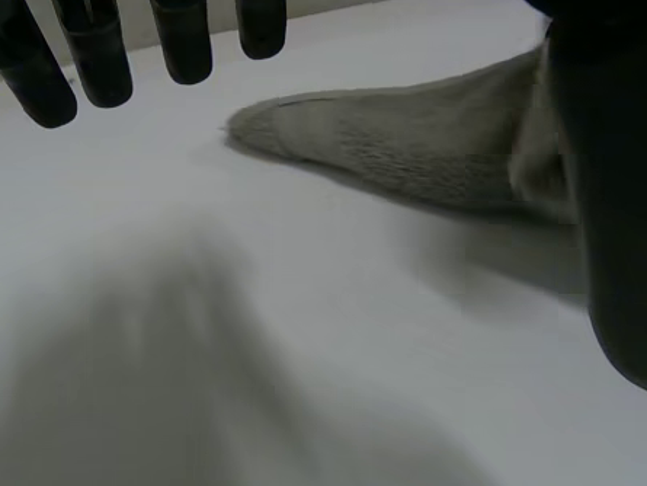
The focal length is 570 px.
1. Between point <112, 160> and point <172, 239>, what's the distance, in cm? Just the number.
11.5
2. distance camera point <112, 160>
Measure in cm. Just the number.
38.7
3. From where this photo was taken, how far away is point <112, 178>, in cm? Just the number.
36.5
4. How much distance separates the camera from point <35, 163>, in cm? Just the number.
38.8
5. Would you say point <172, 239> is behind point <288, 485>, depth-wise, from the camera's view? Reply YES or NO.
YES
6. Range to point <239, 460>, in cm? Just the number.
19.8
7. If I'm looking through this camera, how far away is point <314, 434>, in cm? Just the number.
20.5
